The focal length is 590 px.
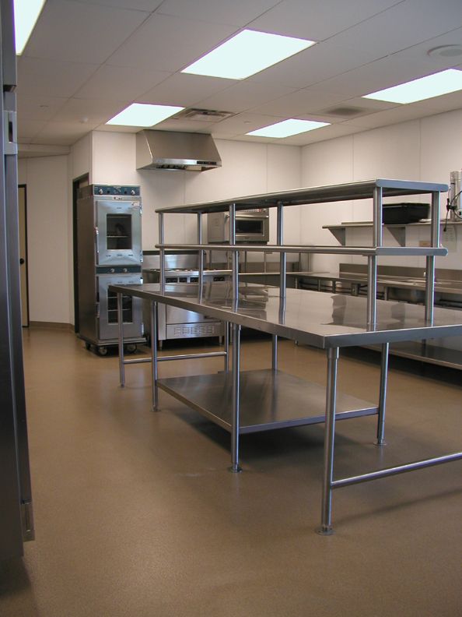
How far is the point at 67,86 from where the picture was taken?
15.8ft

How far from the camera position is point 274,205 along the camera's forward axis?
3.81 meters

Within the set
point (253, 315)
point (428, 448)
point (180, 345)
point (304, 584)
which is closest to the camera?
point (304, 584)

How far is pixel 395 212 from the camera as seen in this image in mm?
5453

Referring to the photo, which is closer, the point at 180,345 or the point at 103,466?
the point at 103,466

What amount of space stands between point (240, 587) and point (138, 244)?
4.70 meters

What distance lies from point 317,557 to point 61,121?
17.3 feet

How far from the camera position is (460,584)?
2.06 metres

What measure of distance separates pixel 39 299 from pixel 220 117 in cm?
391

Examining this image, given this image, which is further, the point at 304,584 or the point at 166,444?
the point at 166,444

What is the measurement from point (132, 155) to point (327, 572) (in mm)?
5657

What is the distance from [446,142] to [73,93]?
11.4 ft

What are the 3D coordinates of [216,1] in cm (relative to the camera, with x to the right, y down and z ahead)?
(-8, -163, 314)

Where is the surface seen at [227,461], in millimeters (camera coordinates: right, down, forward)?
(-19, 834, 3238)

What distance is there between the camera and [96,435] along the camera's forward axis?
366cm

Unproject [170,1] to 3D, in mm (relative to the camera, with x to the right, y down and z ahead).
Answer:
(-319, -1622, 3146)

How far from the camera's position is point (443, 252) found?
2486 millimetres

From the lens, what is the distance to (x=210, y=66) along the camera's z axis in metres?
4.35

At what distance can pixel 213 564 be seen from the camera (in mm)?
2205

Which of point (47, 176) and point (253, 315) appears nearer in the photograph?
point (253, 315)

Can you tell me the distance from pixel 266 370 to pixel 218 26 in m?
2.27

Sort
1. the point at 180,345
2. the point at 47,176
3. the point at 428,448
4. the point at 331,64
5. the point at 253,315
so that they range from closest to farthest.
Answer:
the point at 253,315
the point at 428,448
the point at 331,64
the point at 180,345
the point at 47,176

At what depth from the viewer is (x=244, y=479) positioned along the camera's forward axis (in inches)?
118
